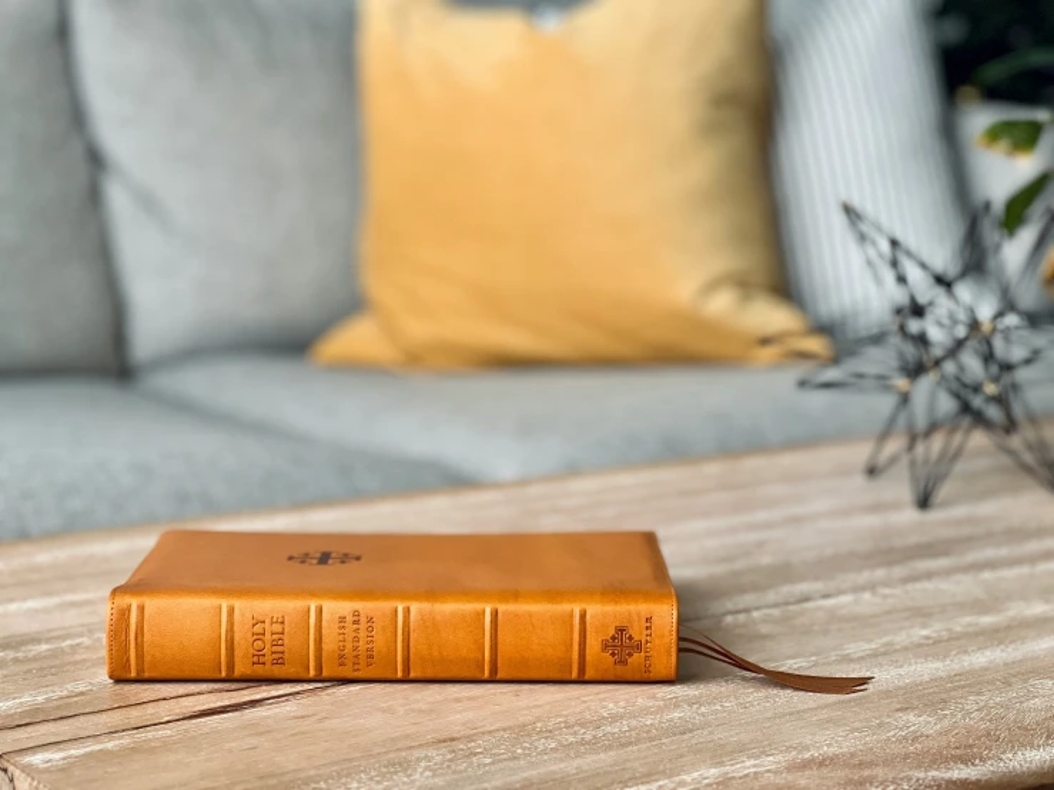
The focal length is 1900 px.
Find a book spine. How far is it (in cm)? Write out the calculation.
Pixel: (385, 639)
Edges: (107, 639), (676, 643)
Size in pixels = sqrt((676 - 107)**2 + (643 - 639)**2) = 569 px
Actual size ~ 21.5 cm
Distance from the camera = focal length * actual size / size in pixels = 1900 * 21.5 / 569 = 71.8 cm
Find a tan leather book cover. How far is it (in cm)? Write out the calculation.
Pixel: (398, 608)
Edges: (111, 608), (676, 608)
Size in pixels = 676 - 111 = 565 px
Actual size ~ 21.4 cm
Distance from the camera = focal length * actual size / size in pixels = 1900 * 21.4 / 565 = 72.0 cm
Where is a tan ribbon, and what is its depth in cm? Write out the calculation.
Pixel: (769, 673)
Edges: (679, 640), (865, 689)
Size in pixels = sqrt((865 - 679)**2 + (689 - 640)**2) = 192 px
Actual size ~ 7.3 cm
Distance from the camera = focal length * actual size / size in pixels = 1900 * 7.3 / 192 = 72.2 cm
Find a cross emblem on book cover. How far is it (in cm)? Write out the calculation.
Pixel: (324, 558)
Edges: (287, 558), (361, 558)
Size in pixels = 361 - 287 = 74 px
Actual size ~ 3.0 cm
Distance from the camera = focal length * actual size / size in pixels = 1900 * 3.0 / 74 = 77.0 cm
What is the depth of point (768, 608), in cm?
81.9
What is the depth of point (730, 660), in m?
0.738
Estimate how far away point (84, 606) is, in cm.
81.5
